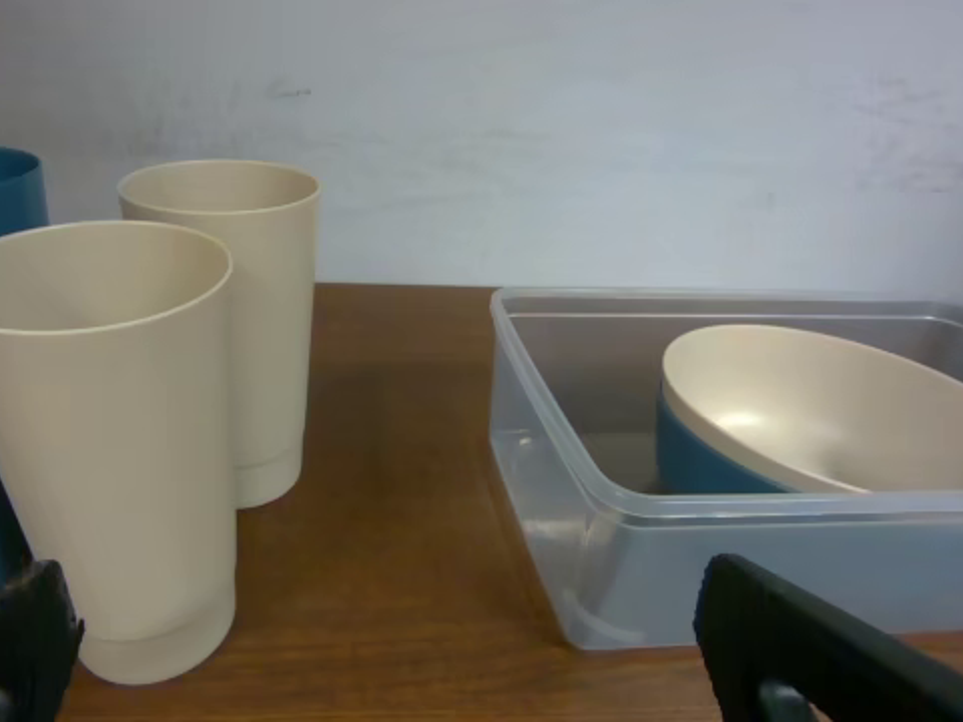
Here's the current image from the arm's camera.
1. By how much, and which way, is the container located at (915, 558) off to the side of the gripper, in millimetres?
About 211 mm right, I think.
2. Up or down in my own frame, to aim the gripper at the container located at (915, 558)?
Shift down.
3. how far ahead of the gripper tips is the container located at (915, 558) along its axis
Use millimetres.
Something like 128 mm.
